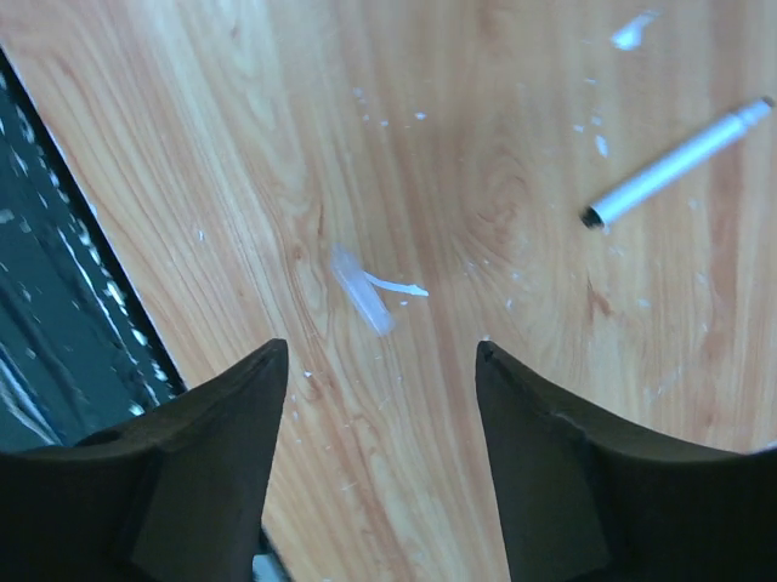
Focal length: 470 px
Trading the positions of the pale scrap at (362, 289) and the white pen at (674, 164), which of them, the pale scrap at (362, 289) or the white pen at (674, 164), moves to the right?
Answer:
the pale scrap
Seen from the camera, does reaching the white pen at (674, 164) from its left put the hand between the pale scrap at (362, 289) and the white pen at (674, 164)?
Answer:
yes
